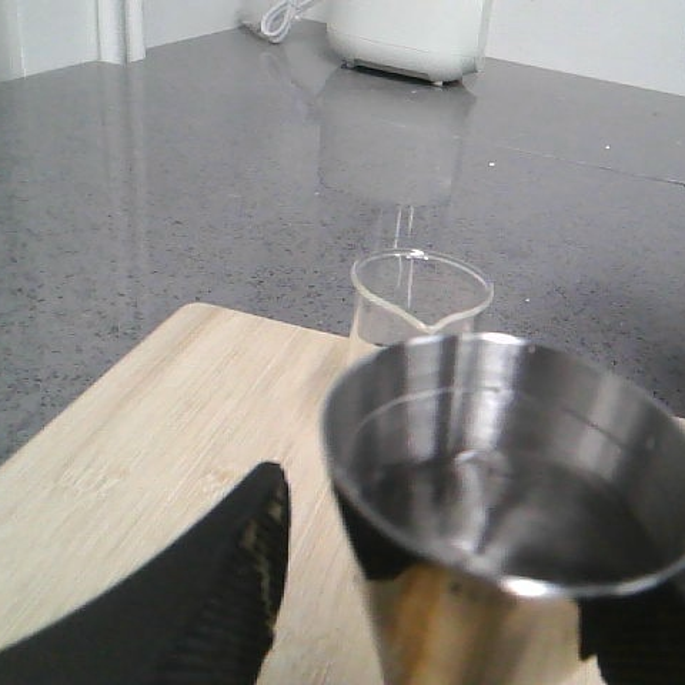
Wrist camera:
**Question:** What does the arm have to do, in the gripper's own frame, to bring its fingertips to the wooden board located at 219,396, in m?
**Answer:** left 0.079m / down 0.047m / forward 0.135m

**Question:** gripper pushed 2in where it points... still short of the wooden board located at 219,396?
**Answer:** yes

